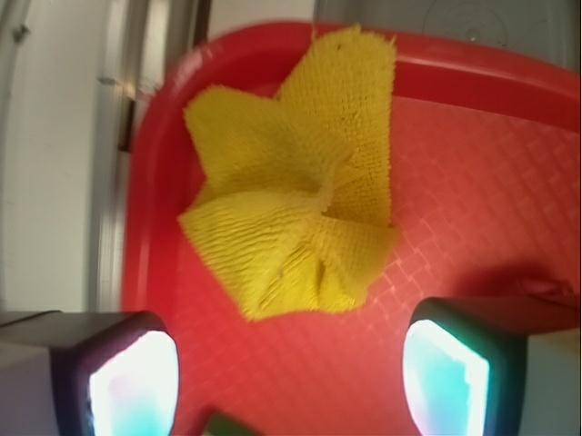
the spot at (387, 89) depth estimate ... 4 inches
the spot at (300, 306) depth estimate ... 5 inches
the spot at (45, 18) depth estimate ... 5 inches
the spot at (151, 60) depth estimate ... 5 inches
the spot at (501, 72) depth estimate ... 4 inches
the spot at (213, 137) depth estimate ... 4 inches
